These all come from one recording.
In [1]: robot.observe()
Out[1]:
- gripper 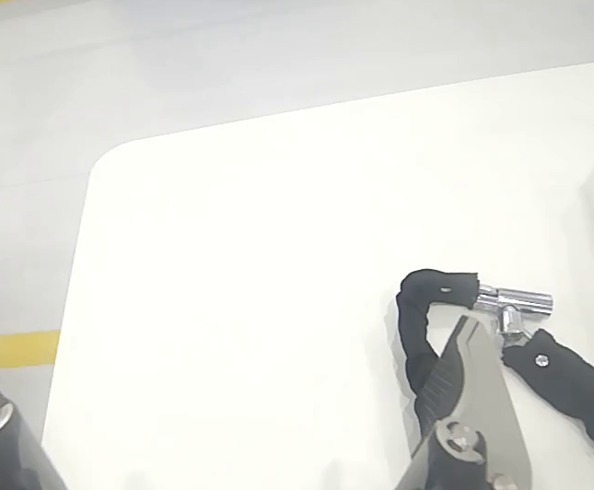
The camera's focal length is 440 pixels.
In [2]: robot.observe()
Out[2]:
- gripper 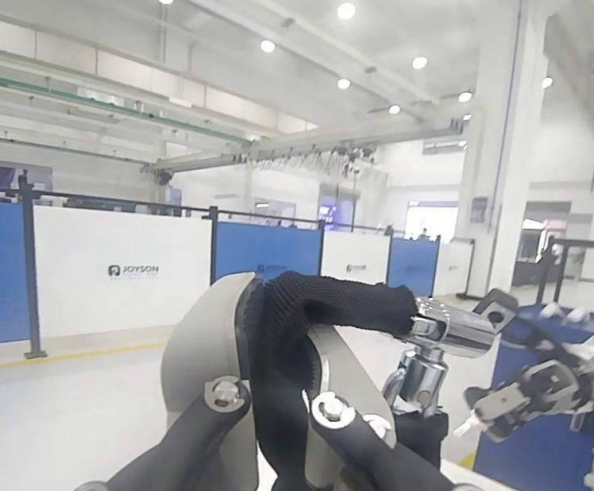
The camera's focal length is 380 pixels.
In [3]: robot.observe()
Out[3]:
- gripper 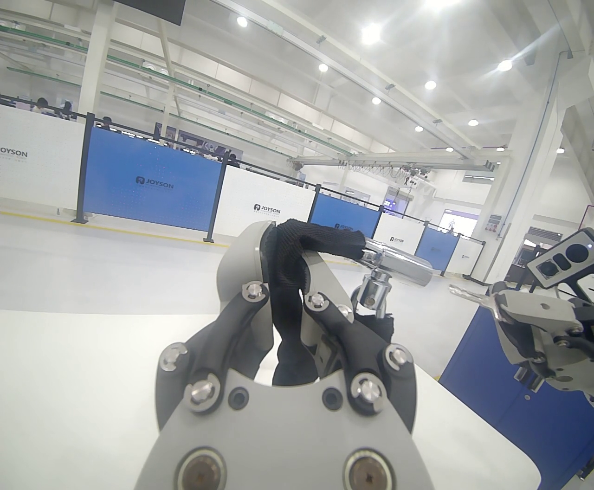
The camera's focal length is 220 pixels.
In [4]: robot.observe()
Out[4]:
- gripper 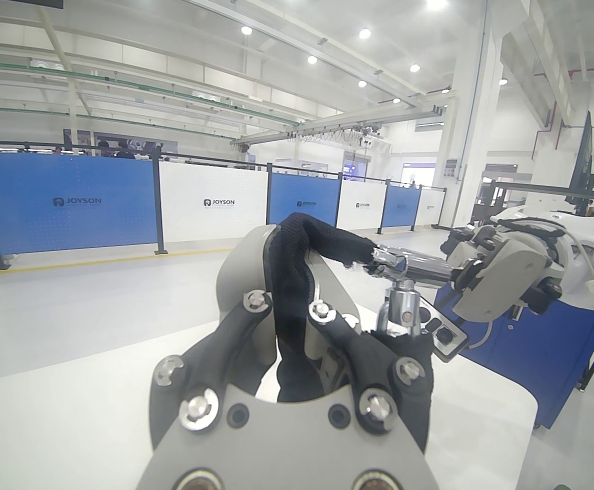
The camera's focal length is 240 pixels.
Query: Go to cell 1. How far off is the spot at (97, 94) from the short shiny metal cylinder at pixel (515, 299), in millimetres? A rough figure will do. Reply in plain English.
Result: The short shiny metal cylinder at pixel (515, 299) and the spot at (97, 94) are 1835 millimetres apart.
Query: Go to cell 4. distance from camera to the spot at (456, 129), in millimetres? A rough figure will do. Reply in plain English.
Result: Relative to the camera, the spot at (456, 129) sits at a depth of 4616 millimetres.
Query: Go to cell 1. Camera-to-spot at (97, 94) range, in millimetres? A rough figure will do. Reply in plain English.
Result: The spot at (97, 94) sits 1755 millimetres from the camera.
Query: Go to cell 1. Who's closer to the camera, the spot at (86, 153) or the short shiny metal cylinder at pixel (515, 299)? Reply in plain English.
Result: Of the spot at (86, 153) and the short shiny metal cylinder at pixel (515, 299), the one in front from the camera's view is the short shiny metal cylinder at pixel (515, 299).
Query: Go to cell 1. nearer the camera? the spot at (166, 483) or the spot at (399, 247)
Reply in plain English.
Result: Comparing the spot at (166, 483) with the spot at (399, 247), the nearer to the camera is the spot at (166, 483).
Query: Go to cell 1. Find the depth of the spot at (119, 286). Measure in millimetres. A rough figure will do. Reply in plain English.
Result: Measured from the camera, the spot at (119, 286) is 372 millimetres away.
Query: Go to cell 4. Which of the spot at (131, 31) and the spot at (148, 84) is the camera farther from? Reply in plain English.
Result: For the spot at (131, 31) versus the spot at (148, 84), the deeper object is the spot at (148, 84).
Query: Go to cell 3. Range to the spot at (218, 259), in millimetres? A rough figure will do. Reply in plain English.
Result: The spot at (218, 259) appears at a camera distance of 2605 millimetres.
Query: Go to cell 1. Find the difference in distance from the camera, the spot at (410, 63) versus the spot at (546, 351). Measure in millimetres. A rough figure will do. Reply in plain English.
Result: The front-to-back separation from the spot at (546, 351) back to the spot at (410, 63) is 1435 millimetres.
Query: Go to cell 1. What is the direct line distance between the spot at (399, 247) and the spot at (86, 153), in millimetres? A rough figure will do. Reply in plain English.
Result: Going straight from the spot at (399, 247) to the spot at (86, 153) covers 1453 millimetres.
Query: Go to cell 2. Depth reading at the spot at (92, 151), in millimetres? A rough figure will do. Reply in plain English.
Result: The distance from the camera to the spot at (92, 151) is 5976 millimetres.
